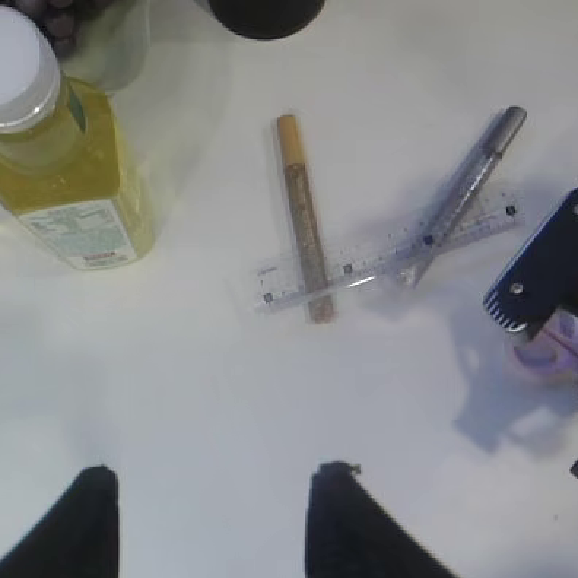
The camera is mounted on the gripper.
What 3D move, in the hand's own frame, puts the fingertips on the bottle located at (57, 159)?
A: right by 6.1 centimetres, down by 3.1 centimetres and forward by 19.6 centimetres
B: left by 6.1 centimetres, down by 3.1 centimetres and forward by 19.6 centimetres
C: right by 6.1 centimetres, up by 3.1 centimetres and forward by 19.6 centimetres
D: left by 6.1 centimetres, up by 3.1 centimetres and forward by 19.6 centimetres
D
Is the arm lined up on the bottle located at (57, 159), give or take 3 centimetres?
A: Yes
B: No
B
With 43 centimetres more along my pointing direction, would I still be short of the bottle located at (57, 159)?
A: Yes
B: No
B
